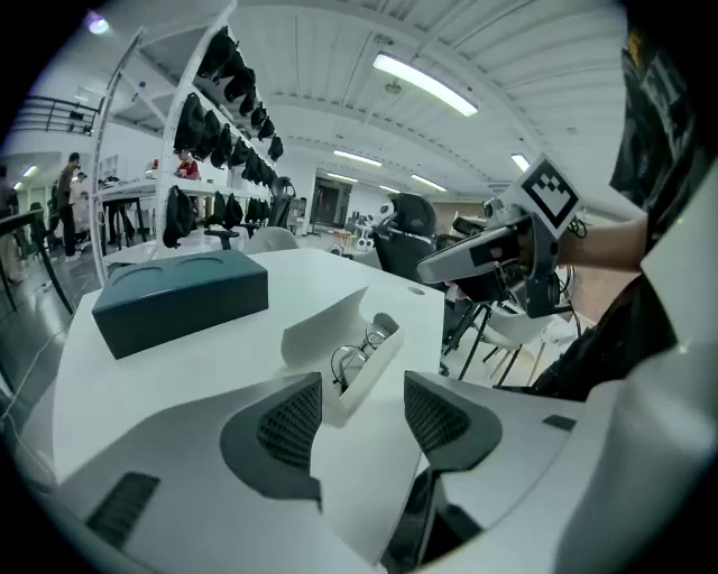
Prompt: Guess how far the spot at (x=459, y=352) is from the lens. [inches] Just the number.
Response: 60.9

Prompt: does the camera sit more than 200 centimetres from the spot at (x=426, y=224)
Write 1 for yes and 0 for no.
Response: 0

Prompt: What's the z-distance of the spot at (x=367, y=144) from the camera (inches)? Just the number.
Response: 134.2

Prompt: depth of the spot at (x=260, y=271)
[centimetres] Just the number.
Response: 23.6

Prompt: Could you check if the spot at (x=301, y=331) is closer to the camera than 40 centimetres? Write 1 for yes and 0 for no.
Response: 1

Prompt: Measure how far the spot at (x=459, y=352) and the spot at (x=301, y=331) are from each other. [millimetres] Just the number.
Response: 1841

